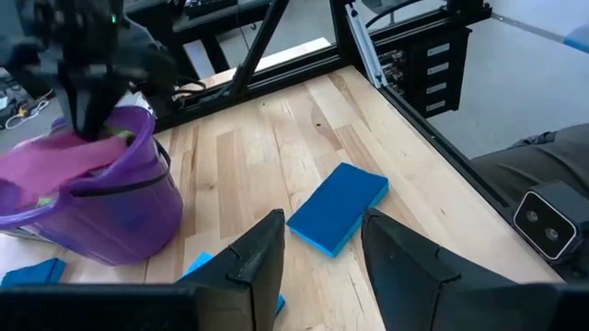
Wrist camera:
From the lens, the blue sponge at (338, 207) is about 313 millimeters away.
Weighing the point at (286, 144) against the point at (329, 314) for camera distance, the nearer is the point at (329, 314).
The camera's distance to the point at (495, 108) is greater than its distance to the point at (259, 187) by 1150 millimeters.
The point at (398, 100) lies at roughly 445 millimeters from the camera.
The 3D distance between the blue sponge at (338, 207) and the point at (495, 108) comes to 1611 millimeters.
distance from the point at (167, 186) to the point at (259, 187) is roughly 112 millimeters
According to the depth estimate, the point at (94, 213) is 259 millimeters from the camera.
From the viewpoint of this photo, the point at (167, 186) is 326 millimeters away.
